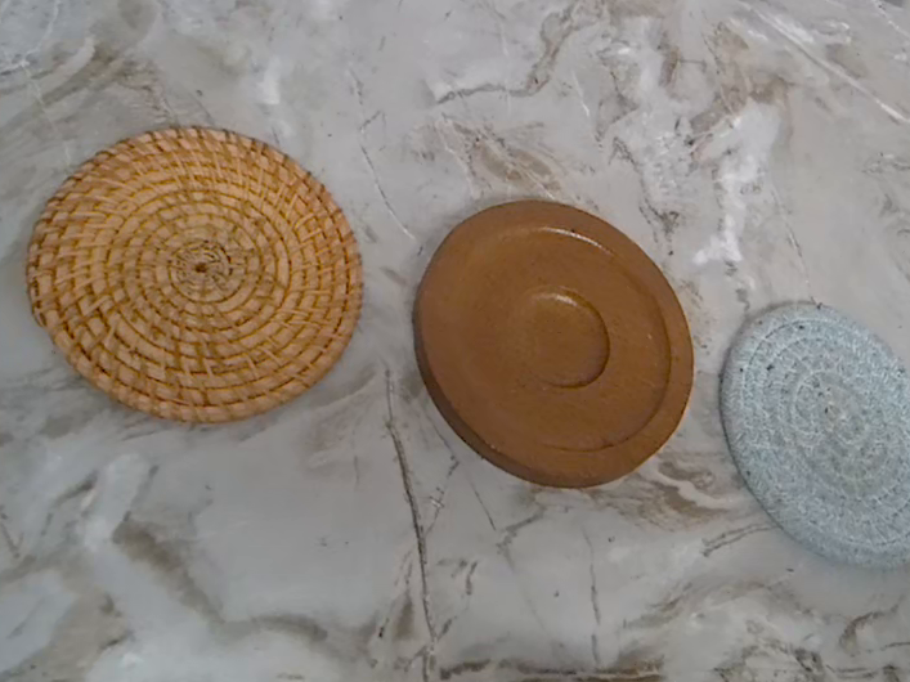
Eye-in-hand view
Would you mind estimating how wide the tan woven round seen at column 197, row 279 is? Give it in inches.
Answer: About 4 inches
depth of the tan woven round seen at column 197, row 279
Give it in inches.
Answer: About 12 inches
